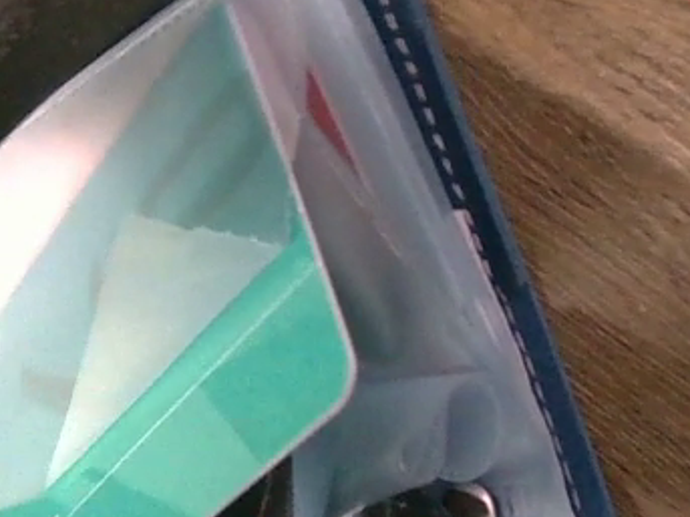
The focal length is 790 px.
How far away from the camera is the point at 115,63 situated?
0.112 m

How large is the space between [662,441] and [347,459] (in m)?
0.035

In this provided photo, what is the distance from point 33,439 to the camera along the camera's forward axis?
0.123 metres

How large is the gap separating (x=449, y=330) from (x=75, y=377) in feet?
0.198

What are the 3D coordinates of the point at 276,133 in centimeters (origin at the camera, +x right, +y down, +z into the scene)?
(-0.9, -1.6, 9.7)

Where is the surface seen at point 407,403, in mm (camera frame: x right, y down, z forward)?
(7, 17, 93)

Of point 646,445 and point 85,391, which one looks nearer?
point 646,445

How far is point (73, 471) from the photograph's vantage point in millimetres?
113

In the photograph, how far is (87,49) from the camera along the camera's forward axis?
0.274 feet

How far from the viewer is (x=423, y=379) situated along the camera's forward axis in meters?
0.092

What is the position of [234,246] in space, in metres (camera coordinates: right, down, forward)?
(-0.014, -0.002, 0.101)

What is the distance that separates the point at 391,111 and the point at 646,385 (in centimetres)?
4.1

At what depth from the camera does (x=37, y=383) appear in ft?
0.411

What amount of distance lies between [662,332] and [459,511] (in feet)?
0.098

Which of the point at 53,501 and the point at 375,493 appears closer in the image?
the point at 375,493

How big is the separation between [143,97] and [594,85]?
0.201 ft

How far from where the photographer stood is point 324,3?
92 mm

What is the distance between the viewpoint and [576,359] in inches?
3.45

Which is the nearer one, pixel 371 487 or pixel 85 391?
pixel 371 487

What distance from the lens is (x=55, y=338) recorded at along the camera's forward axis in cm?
12.3

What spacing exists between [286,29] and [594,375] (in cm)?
5.4
